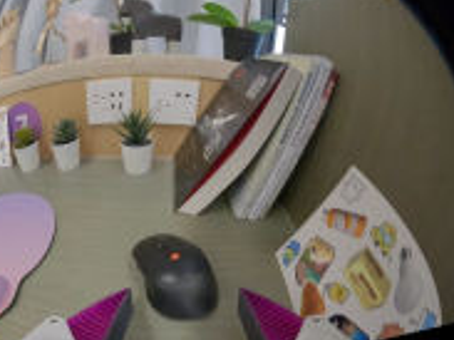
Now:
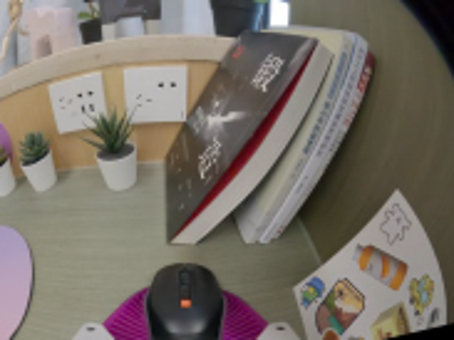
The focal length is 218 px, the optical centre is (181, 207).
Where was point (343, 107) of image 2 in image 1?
[310, 111]
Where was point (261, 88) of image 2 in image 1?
[251, 97]
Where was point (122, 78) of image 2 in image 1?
[148, 85]
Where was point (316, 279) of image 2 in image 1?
[293, 242]
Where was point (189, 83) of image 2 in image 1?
[200, 95]
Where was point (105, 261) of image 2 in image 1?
[122, 221]
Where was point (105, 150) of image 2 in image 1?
[129, 139]
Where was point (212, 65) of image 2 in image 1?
[219, 83]
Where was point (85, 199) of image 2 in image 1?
[106, 179]
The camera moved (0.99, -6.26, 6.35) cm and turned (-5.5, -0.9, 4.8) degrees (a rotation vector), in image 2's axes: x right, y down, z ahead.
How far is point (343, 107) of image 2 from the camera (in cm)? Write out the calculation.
Same point in image 1: (310, 111)
Lens distortion: too large to triangulate
Estimated depth ≈ 12.8 cm
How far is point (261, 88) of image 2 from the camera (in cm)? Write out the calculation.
Same point in image 1: (251, 97)
Lens distortion: too large to triangulate
Estimated depth ≈ 14.9 cm
